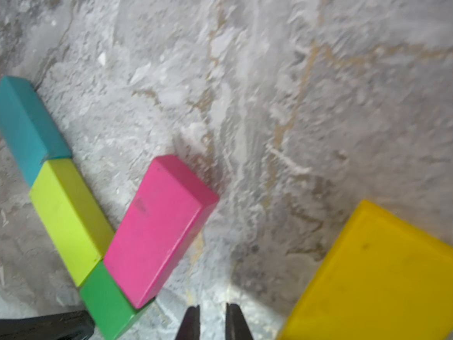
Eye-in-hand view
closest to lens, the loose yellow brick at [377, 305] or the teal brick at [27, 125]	the loose yellow brick
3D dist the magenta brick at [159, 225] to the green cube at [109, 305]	5.4cm
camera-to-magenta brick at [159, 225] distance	10.6cm
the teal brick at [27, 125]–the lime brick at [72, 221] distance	6.0cm
